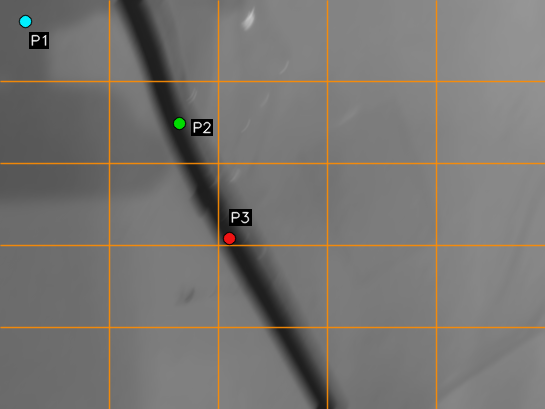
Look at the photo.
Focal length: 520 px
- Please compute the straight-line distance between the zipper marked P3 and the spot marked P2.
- Approximately 6.7cm
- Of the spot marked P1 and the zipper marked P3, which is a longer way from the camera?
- The zipper marked P3
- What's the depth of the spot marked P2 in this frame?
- Approximately 25.5cm
